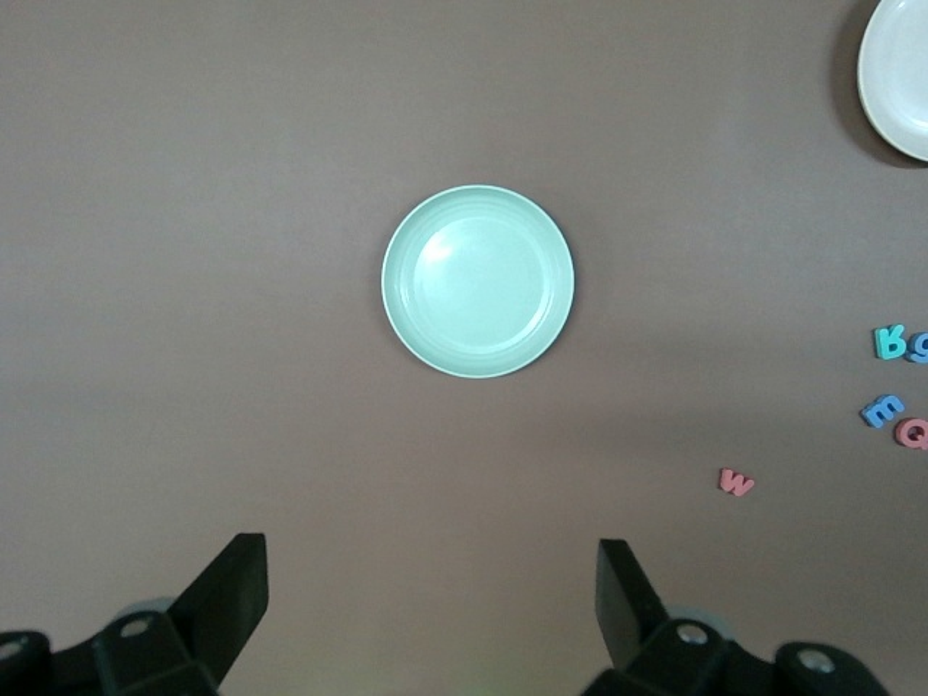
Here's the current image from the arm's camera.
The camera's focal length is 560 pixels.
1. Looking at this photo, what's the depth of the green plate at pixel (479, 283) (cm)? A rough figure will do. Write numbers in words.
sixty-one centimetres
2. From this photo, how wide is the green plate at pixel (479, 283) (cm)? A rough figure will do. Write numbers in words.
twenty centimetres
